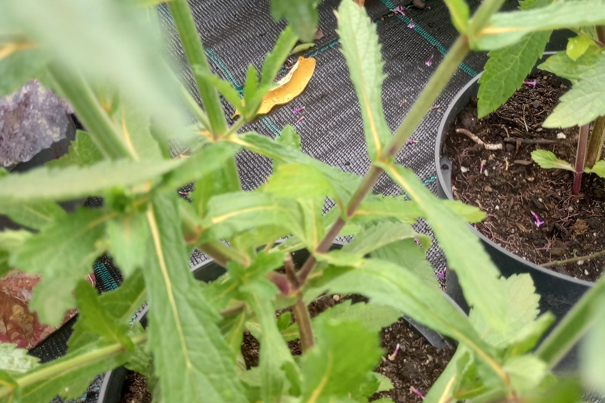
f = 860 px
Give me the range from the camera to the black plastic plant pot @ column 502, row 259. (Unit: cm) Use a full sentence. From the lens, the black plastic plant pot @ column 502, row 259 is about 47.4 cm away.
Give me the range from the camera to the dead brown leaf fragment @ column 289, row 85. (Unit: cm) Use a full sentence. From the lens, the dead brown leaf fragment @ column 289, row 85 is about 57.0 cm away.
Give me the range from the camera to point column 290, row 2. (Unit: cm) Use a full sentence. From the lens, point column 290, row 2 is about 26.1 cm away.
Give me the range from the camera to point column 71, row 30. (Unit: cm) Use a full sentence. From the lens, point column 71, row 30 is about 15.4 cm away.
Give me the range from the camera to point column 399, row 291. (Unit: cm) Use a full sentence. From the lens, point column 399, row 291 is about 27.7 cm away.
